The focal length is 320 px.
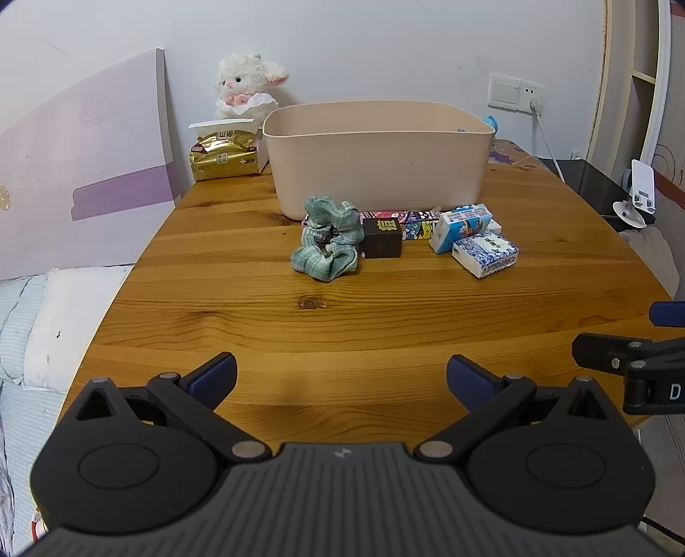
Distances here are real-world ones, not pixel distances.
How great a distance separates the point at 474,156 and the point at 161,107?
68.2cm

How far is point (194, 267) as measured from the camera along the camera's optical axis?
351 millimetres

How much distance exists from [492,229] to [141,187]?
76.5cm

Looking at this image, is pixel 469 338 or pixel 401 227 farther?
pixel 401 227

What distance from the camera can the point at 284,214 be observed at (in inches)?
15.94

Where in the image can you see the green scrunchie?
(327, 239)

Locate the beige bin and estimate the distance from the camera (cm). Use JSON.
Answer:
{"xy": [379, 158], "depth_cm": 34.2}

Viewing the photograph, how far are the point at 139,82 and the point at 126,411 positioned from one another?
799 millimetres

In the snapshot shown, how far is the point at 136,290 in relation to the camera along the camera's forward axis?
0.322 meters

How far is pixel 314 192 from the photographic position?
37.0cm

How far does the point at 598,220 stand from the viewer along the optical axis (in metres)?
0.419

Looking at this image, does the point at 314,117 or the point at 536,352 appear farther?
the point at 314,117

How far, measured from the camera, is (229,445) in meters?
0.060

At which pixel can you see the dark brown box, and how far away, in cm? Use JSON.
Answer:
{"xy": [382, 239], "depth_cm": 33.4}

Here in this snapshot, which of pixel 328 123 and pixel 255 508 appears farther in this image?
pixel 328 123

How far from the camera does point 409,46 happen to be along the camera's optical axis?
0.587m

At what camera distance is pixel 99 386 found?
0.074m

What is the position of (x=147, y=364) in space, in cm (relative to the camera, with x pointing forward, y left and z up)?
(24.6, 18.0, -7.9)

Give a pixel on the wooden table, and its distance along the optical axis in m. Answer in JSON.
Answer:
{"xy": [256, 309], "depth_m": 0.298}

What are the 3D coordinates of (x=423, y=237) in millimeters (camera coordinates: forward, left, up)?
(372, -95, 49)

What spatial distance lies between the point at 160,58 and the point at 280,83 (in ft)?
1.060
